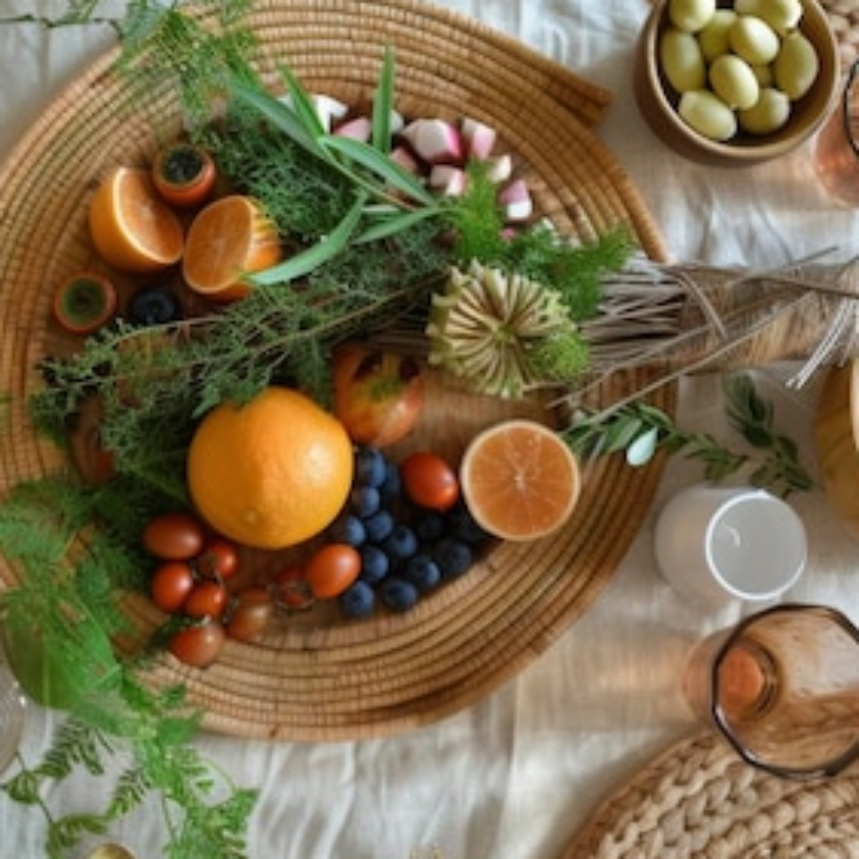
Prompt: distance camera the fruit centerpiece arrangement
Answer in cm. Digits only.
Response: 103.5

Prompt: How far would I have to move to get from the wooden bowl seen at (744, 142) to the round woven placemat seen at (56, 249) in a straight line? Answer in cm. Digits only.
Response: 38.9

